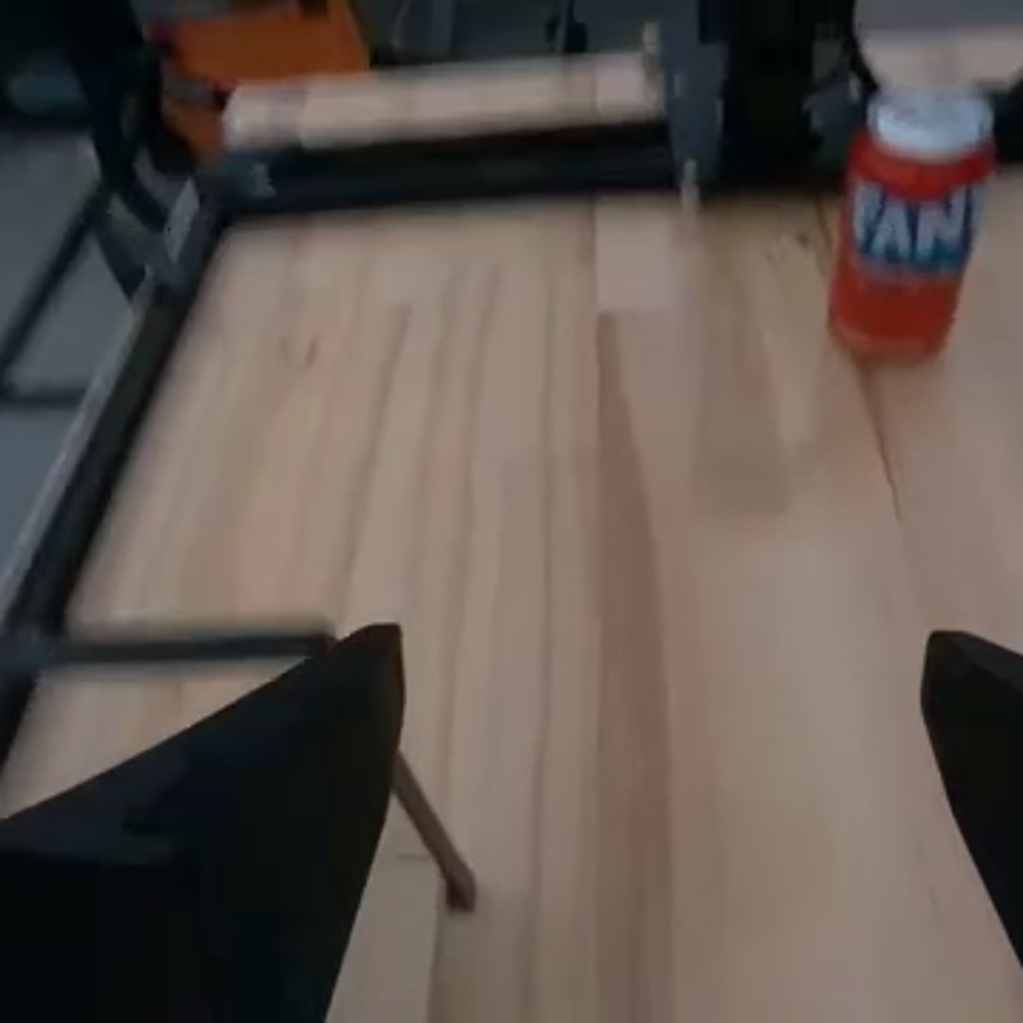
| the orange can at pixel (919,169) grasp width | 0.062 metres |
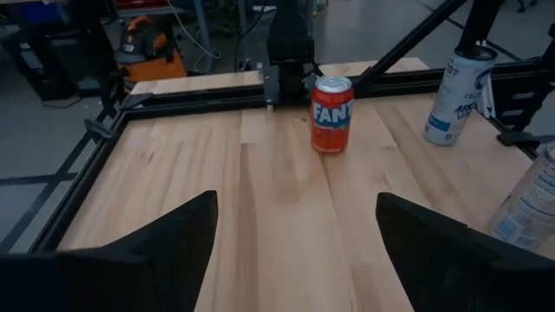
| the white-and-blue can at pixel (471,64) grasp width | 0.057 metres |
